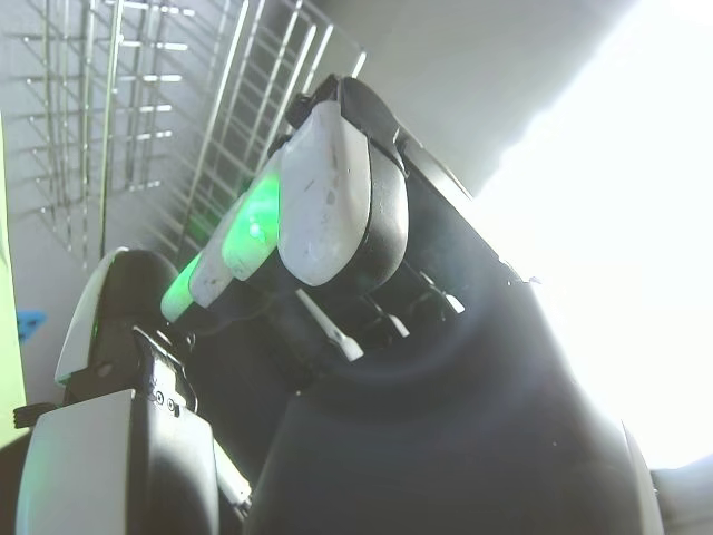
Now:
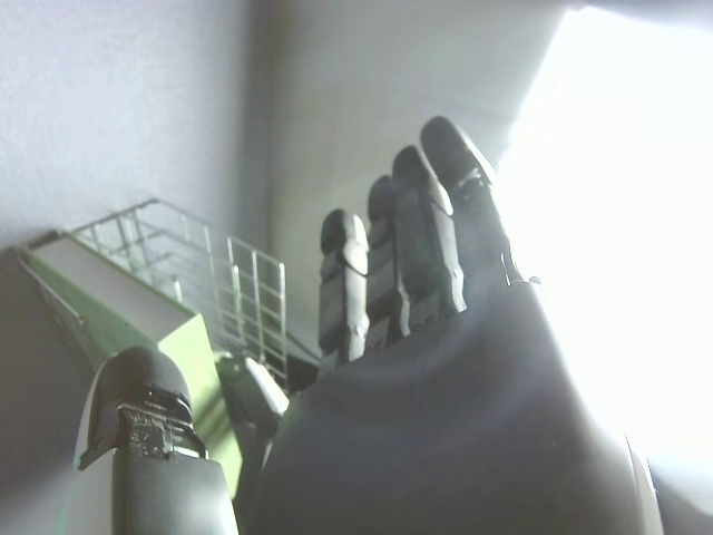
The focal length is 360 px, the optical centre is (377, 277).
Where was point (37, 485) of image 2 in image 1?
out of view
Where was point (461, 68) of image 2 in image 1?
out of view
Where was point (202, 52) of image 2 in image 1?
out of view
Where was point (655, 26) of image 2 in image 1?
out of view
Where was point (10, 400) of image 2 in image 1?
out of view
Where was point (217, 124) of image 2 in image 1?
out of view
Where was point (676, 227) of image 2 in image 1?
[692, 207]
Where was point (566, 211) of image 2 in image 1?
[609, 155]
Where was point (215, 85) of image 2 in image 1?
out of view
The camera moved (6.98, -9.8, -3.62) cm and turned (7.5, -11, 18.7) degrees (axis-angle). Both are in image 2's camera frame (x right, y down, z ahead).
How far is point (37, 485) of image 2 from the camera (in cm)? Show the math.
In image 1: out of view, so can't triangulate
Depth by eye ≈ 33.3 cm
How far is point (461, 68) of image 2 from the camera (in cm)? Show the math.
In image 1: out of view, so can't triangulate
Depth by eye ≈ 36.7 cm
